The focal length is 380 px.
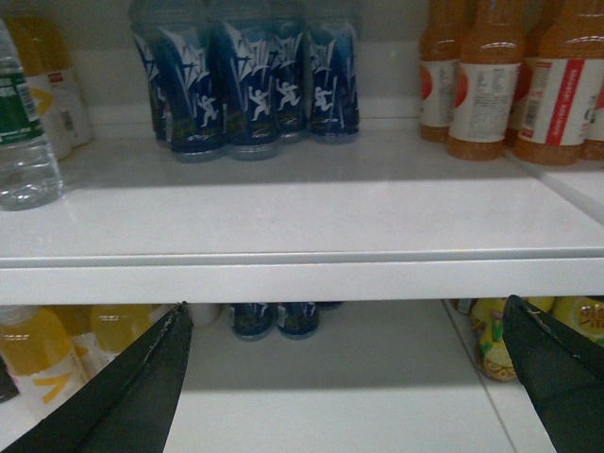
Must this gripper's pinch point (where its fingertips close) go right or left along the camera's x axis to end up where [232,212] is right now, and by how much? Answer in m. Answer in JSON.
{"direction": "left", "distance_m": 0.079}

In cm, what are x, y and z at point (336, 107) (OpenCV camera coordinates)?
(3.4, -16.4, 48.0)

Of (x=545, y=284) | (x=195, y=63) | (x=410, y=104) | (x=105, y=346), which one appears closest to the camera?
(x=545, y=284)

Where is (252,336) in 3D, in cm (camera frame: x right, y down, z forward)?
(-9.1, 16.0, 59.8)

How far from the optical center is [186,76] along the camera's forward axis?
1.349 feet

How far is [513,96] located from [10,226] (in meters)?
0.521

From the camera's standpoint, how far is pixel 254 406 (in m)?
0.506

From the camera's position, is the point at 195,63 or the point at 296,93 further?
the point at 296,93

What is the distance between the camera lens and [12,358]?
0.416 meters

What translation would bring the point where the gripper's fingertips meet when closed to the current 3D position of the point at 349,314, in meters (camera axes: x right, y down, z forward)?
(0.059, 0.113, 0.546)

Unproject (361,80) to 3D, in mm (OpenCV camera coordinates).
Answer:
(73, -216, 525)

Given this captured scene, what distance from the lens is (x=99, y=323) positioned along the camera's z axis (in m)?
0.441

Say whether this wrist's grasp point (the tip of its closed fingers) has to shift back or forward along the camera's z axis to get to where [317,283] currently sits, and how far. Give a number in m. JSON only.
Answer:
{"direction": "forward", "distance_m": 0.185}

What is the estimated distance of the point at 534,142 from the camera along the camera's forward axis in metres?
0.401

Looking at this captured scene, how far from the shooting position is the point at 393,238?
0.973 ft

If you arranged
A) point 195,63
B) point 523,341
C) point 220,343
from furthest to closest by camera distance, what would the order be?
point 220,343 > point 195,63 > point 523,341

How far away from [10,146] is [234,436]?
39.6 cm

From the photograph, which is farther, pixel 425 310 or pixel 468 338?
pixel 425 310

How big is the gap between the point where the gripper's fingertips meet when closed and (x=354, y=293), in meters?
0.191

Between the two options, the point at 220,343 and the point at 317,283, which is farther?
the point at 220,343

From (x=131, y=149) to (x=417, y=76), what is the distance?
1.333 feet

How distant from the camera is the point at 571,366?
0.077m

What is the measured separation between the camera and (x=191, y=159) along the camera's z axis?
0.455 m

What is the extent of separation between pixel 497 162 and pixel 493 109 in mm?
62

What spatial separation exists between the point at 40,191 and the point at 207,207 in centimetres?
15.9

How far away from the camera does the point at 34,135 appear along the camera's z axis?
34.1 centimetres

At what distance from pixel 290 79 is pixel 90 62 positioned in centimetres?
28.4
